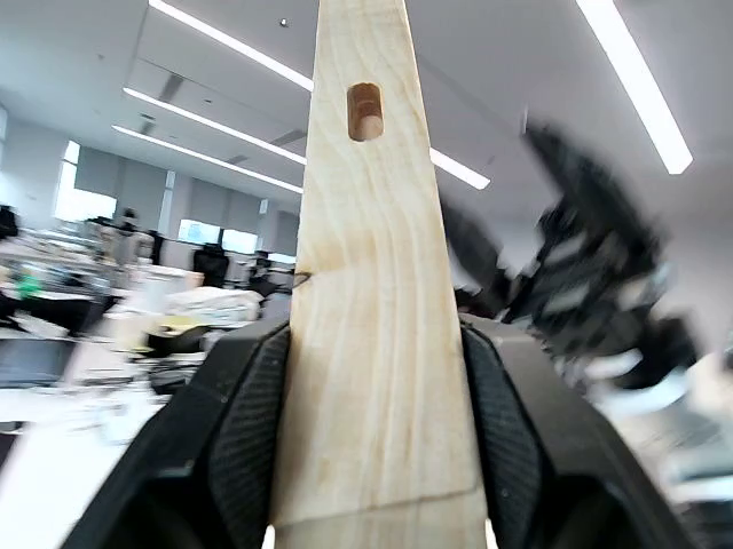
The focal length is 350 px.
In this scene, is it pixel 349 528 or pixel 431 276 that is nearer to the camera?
pixel 349 528

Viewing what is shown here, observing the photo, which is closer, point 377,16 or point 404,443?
point 404,443

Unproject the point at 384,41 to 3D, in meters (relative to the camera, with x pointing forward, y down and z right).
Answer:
(0.122, -0.091, 0.004)

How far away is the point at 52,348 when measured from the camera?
2.933 feet

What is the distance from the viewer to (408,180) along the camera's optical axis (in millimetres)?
100

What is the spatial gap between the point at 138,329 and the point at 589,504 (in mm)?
1383

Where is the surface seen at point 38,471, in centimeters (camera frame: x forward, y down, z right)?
(48.1, 24.2, -47.3)

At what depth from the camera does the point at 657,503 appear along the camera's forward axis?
44 millimetres

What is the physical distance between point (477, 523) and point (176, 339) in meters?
1.14

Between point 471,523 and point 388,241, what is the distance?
0.212ft

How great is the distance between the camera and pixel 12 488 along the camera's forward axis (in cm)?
43.6

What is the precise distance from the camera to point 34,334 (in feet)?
3.19

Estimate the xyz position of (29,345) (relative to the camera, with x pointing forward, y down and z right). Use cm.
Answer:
(87.6, 11.6, -87.8)

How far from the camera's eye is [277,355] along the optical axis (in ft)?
0.25

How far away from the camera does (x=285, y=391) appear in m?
0.08

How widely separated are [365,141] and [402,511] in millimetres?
99

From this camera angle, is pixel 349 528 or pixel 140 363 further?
pixel 140 363

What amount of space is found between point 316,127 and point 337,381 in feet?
0.27

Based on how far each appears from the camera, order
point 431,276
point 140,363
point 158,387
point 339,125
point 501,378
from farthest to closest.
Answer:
point 140,363 → point 158,387 → point 339,125 → point 431,276 → point 501,378

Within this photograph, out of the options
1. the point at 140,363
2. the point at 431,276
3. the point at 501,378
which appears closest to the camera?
the point at 501,378

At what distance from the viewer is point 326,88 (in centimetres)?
11.5

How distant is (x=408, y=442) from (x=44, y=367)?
103.8 centimetres

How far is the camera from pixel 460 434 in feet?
0.23
